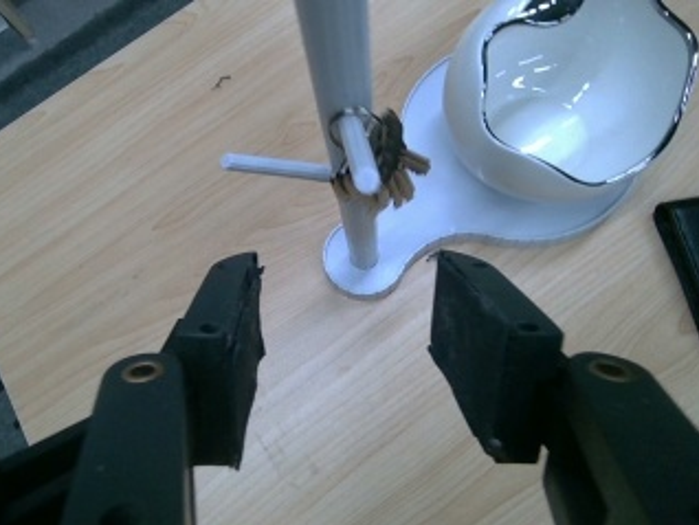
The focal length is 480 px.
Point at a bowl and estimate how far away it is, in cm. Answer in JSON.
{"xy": [568, 82], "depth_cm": 33.4}
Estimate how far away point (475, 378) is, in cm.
8.6
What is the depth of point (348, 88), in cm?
15.9
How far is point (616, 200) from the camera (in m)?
0.318
